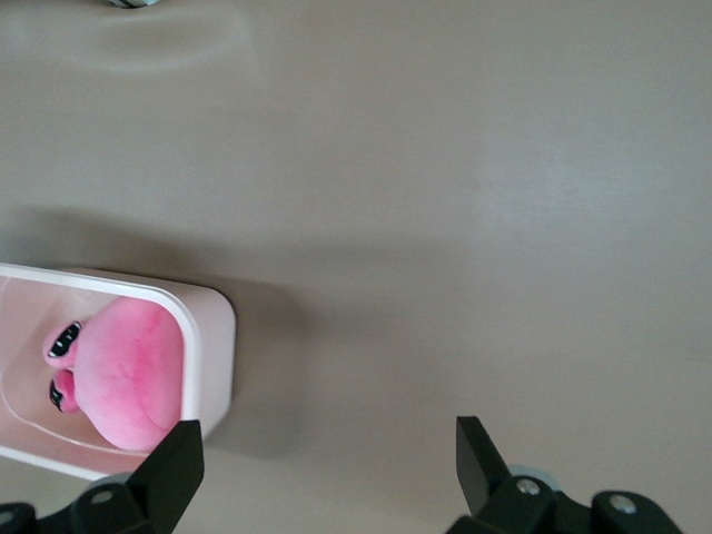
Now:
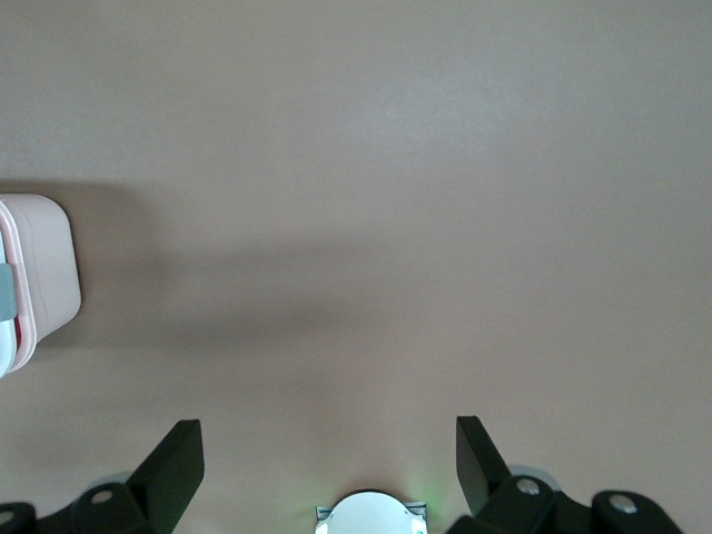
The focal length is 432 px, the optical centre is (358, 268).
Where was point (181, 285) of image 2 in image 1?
[339, 408]
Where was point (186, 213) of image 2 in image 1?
[361, 332]
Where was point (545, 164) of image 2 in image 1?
out of view
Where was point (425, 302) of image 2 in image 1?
[636, 489]
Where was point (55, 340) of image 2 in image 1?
hidden
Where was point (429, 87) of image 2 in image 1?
[690, 235]
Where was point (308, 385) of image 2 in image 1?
out of view
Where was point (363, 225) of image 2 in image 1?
[570, 382]
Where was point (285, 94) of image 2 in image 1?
[502, 220]
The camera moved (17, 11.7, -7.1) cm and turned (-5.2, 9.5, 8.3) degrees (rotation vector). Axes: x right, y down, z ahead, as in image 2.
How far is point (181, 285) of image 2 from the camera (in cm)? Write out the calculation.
Same point in image 1: (339, 408)
Lens distortion: small
Without the rotation = (339, 408) rotated by (5.2, -9.5, -8.3) degrees = (285, 374)
Disparity in x = 285 - 181 = 104 px
Pixels from centre = 285 - 358 = -73 px
Depth = (focal length * move right - pixels from centre * move ahead) / disparity = (432 * 17 - (-73) * (-7.1)) / 104 = (7344 - 518.3) / 104 = 6825.7 / 104 = 65.6 cm
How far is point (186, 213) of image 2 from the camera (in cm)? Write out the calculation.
Same point in image 1: (361, 332)
Lens distortion: small
Without the rotation = (361, 332) rotated by (5.2, -9.5, -8.3) degrees = (296, 297)
Disparity in x = 296 - 186 = 110 px
Pixels from centre = 296 - 358 = -62 px
Depth = (focal length * move right - pixels from centre * move ahead) / disparity = (432 * 17 - (-62) * (-7.1)) / 110 = (7344 - 440.2) / 110 = 6903.8 / 110 = 62.8 cm
